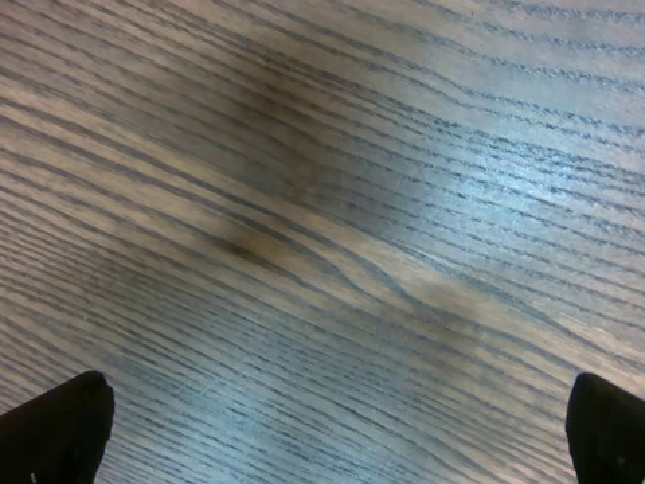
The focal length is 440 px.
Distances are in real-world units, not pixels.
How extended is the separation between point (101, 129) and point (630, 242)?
16.8 centimetres

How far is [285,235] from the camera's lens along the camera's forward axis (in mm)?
138

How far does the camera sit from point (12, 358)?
0.154m

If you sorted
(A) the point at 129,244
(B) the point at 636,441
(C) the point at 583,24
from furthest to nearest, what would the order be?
(A) the point at 129,244 → (C) the point at 583,24 → (B) the point at 636,441

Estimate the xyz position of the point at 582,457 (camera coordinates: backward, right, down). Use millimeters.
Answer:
(-83, 51, 42)

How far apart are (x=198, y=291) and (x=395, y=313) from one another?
65 millimetres

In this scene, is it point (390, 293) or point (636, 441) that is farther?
point (390, 293)

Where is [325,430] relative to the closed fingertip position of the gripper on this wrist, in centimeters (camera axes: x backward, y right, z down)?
(-5.2, -0.1, 3.0)

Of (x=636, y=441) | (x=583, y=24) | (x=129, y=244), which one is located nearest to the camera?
(x=636, y=441)

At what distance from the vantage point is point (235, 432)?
0.150m

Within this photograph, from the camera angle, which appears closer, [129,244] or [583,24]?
[583,24]

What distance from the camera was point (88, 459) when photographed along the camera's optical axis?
8.3 cm

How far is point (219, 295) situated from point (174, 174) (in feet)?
0.135

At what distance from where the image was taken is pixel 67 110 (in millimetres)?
139

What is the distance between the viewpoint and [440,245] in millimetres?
135

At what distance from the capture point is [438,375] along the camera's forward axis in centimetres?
14.1

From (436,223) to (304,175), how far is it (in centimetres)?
4.3

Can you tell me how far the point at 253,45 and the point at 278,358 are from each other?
0.323 ft

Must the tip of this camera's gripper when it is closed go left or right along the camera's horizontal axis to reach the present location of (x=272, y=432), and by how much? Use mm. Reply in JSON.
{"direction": "left", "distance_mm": 19}

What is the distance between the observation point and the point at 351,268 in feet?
0.453

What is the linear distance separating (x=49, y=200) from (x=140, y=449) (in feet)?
0.298

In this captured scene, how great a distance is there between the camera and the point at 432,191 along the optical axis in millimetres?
132

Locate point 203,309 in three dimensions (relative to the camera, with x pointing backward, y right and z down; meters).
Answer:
(-0.145, -0.039, 0.022)

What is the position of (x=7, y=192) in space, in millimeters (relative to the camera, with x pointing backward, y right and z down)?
(-145, -103, -16)

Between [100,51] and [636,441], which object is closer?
[636,441]

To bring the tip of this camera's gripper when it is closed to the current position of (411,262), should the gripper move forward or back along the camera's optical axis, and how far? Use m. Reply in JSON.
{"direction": "forward", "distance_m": 0.041}

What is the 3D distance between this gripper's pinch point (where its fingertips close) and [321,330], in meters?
0.047
